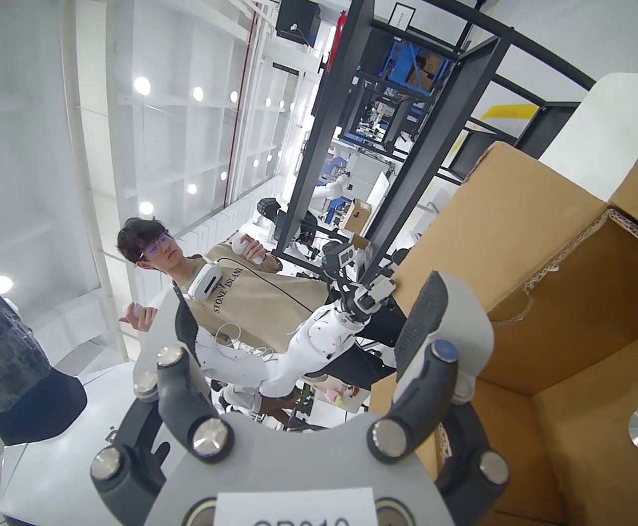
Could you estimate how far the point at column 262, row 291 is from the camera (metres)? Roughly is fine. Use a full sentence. The distance between the lens and the point at column 262, row 291 is 0.84 metres.
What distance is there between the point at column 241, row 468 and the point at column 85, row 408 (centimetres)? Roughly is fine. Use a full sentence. A straight line from the point at column 241, row 468 to the point at column 85, row 408 would be 49 centimetres long.
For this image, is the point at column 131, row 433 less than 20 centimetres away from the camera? Yes.
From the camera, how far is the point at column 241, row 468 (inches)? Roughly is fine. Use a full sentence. Along the camera's viewing axis, the point at column 241, row 468 is 2 inches out.
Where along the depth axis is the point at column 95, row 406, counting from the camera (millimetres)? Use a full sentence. The depth of the point at column 95, row 406 is 363 millimetres.
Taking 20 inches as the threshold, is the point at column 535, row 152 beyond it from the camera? Yes.
